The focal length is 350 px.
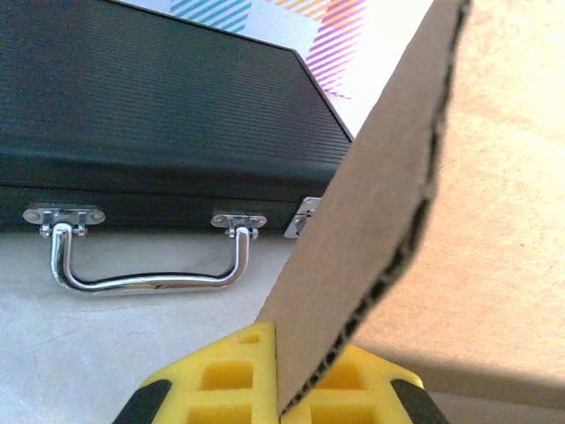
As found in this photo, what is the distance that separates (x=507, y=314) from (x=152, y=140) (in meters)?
0.179

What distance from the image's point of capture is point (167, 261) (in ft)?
0.690

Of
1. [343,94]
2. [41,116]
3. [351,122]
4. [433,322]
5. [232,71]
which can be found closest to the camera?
[433,322]

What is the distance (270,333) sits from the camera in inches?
3.26

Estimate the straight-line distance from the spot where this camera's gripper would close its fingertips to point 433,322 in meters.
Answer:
0.068

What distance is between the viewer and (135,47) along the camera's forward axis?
239 mm

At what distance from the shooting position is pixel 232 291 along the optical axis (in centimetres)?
21.5

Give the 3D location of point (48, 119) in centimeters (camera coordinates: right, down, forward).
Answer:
(-10.9, -4.5, 16.4)

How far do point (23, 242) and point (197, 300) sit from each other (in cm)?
9.9

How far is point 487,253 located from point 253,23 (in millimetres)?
399

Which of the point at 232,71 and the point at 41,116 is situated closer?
the point at 41,116

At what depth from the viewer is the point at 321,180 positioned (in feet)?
0.726

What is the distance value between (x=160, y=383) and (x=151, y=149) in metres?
0.139

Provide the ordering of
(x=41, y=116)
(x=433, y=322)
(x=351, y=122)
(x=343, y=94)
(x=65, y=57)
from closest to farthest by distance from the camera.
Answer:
(x=433, y=322)
(x=41, y=116)
(x=65, y=57)
(x=351, y=122)
(x=343, y=94)

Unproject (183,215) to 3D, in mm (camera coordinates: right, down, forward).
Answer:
(-55, 1, 202)

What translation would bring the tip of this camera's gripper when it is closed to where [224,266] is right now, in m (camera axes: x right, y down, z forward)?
(-0.035, -0.001, 0.131)

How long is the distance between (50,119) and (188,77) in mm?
100

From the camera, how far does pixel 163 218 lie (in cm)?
20.1

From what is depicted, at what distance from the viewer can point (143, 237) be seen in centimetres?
21.5

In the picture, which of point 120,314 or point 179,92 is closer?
point 120,314

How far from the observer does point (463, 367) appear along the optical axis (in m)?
0.138

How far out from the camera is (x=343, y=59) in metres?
0.460

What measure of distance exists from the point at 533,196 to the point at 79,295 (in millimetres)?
205

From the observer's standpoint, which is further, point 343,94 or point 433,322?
point 343,94

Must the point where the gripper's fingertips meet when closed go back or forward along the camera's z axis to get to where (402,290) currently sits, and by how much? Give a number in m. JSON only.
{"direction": "forward", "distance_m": 0.030}

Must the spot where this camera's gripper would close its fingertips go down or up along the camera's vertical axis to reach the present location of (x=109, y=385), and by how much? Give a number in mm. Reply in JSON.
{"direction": "down", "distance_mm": 44}

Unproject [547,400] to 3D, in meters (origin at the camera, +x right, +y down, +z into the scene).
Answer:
(0.119, 0.083, 0.152)
